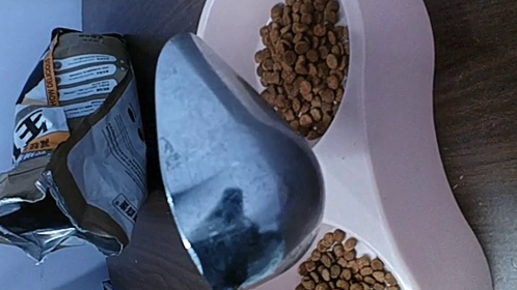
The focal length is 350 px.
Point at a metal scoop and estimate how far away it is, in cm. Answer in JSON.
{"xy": [244, 185], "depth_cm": 8.4}
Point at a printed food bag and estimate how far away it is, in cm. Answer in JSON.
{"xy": [73, 190], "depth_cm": 29.9}
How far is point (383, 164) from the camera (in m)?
0.137
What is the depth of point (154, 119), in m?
0.443
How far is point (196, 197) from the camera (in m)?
0.087
